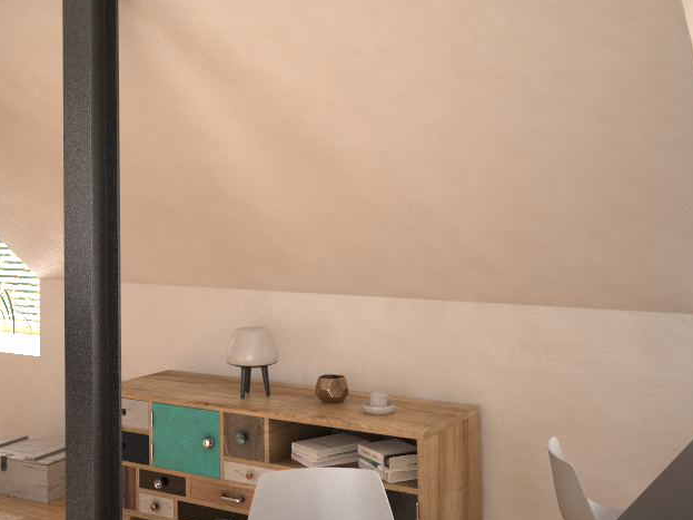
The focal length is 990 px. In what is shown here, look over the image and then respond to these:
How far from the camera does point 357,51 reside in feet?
10.9

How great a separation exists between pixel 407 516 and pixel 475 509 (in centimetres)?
51

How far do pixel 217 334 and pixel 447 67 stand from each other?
240cm

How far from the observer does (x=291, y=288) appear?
4886mm

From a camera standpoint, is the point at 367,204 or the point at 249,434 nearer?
the point at 367,204

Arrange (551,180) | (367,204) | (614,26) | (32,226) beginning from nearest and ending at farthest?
1. (614,26)
2. (551,180)
3. (367,204)
4. (32,226)

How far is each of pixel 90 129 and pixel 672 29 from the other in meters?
1.84

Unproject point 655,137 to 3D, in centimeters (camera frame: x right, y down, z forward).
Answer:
(99, -40, 322)

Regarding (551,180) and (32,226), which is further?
(32,226)

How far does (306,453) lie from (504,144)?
1642 mm

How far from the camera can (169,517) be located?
462cm

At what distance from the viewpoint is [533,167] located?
3.54m

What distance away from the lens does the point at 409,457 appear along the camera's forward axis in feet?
13.4

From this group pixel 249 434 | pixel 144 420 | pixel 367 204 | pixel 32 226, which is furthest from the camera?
pixel 32 226

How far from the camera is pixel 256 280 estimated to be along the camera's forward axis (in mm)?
4931

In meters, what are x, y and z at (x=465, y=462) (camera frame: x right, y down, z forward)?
(0.50, 0.85, 4.30)

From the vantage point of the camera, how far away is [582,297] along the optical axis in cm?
413

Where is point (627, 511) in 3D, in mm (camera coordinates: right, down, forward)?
(570, 507, 2112)

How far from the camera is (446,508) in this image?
13.6ft

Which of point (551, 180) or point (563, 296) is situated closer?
point (551, 180)

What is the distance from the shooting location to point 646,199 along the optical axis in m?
3.49

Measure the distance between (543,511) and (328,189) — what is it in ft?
5.38

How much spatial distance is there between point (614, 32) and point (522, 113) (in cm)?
49
